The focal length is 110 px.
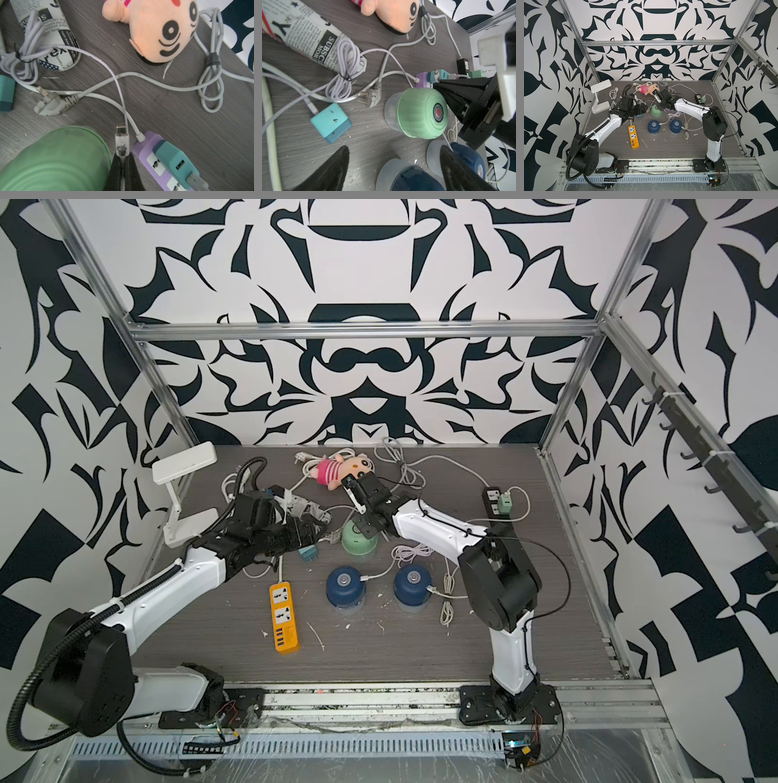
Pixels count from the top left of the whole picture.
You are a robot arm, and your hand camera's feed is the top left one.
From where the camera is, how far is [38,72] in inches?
6.53

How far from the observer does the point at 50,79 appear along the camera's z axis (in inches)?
6.65

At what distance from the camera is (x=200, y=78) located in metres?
0.236

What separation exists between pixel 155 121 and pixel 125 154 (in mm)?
134

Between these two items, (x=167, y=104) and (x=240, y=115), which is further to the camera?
(x=240, y=115)

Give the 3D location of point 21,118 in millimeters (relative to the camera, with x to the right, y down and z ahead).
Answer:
(-154, 32, 153)

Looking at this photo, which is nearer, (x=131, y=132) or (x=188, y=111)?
(x=131, y=132)

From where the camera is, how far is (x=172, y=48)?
153mm

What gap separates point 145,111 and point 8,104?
8.13 inches

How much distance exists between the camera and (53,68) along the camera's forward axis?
148 millimetres

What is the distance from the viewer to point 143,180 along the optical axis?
18.2 cm

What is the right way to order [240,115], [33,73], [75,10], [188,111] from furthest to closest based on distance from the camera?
[240,115] > [188,111] > [75,10] > [33,73]

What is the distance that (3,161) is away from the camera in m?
0.142

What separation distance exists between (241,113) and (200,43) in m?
0.182

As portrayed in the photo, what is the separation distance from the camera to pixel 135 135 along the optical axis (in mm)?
188

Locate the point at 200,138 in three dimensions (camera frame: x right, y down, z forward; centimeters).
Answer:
(15.0, 8.3, 22.0)

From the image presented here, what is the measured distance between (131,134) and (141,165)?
2.10 inches
